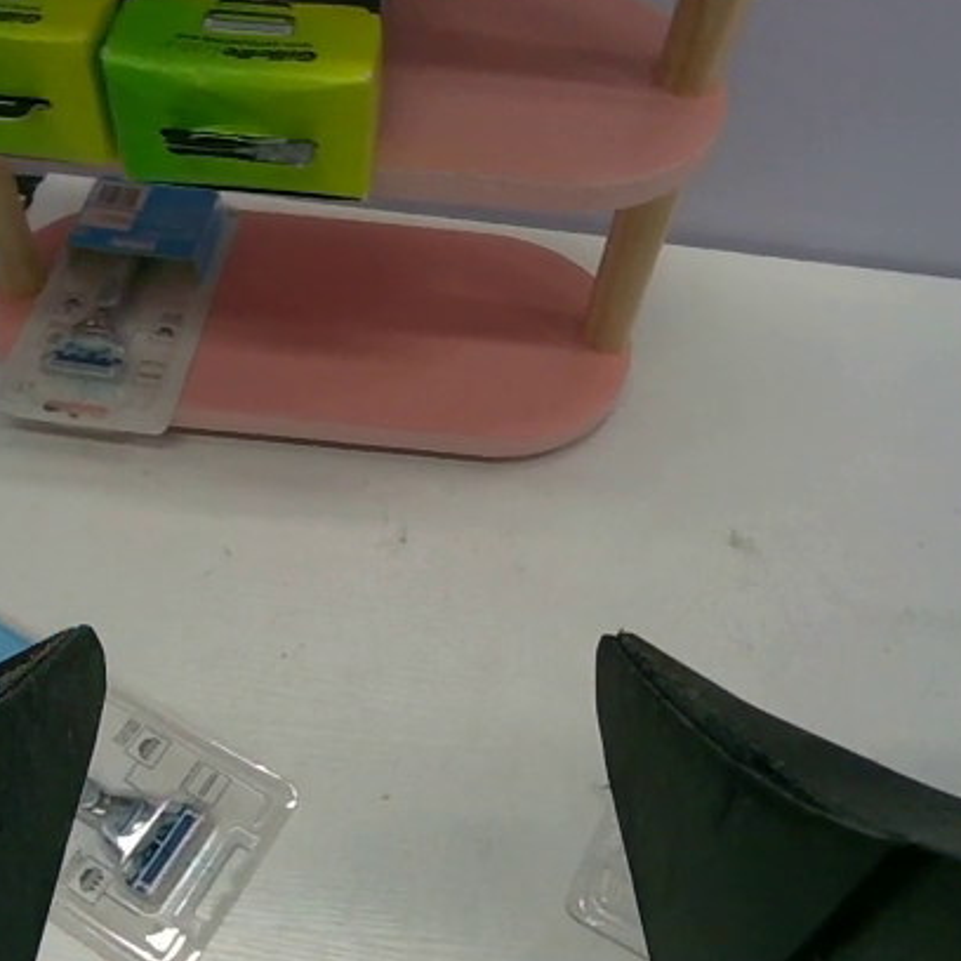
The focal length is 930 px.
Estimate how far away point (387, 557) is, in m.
0.508
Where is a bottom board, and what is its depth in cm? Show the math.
Position in the image: (354, 330)
Edge pixels: (211, 319), (628, 358)
Apparent size = sqrt((628 - 211)**2 + (358 - 319)**2) = 419 px
Real size ~ 25.3 cm
Depth = focal length * real size / apparent size = 930 * 25.3 / 419 = 56.2 cm
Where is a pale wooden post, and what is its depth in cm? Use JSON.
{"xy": [705, 5], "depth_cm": 39.6}
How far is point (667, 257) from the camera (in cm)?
65.3
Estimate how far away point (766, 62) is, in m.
0.543
